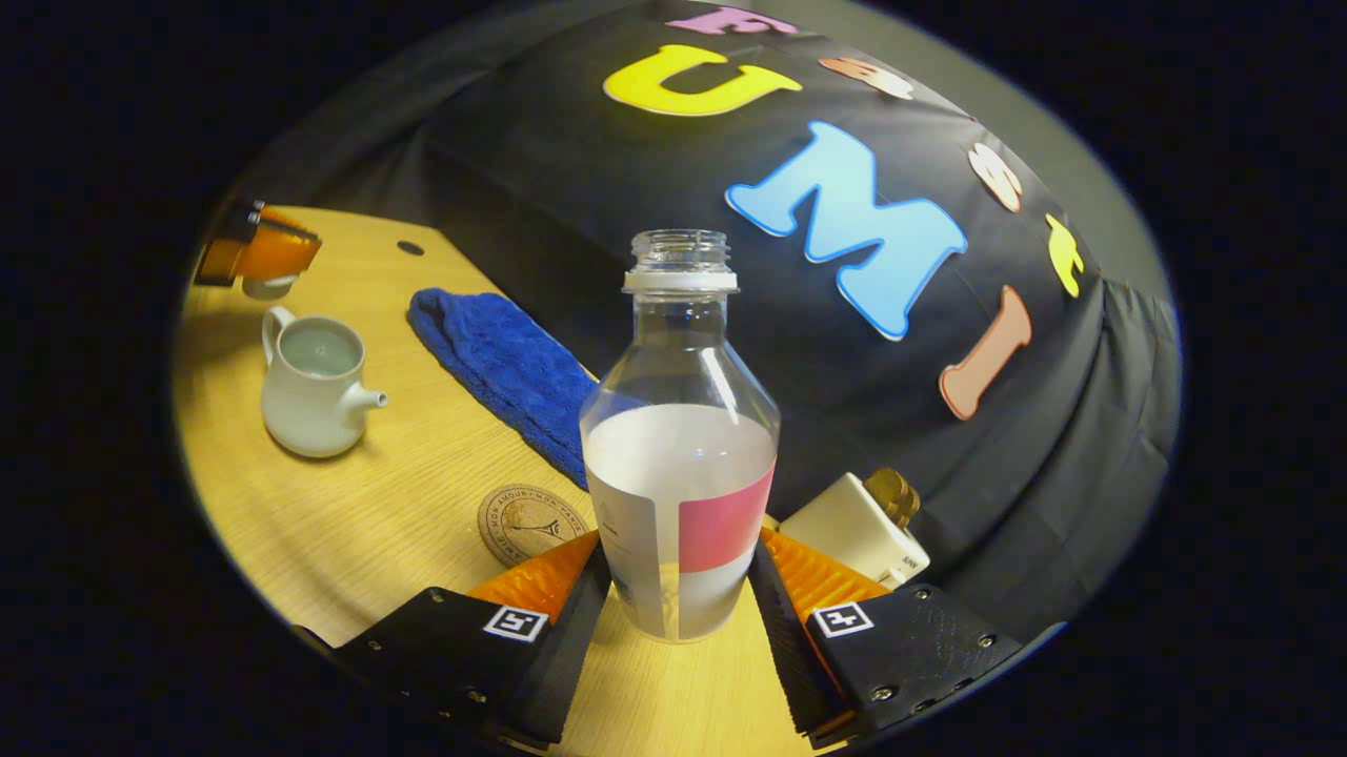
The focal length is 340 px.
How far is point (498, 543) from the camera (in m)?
0.18
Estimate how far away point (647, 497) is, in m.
0.08
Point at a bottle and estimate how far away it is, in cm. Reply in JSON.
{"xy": [680, 418], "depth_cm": 8.1}
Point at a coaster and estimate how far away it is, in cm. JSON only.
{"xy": [521, 537], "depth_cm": 20.1}
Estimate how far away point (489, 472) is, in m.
0.24
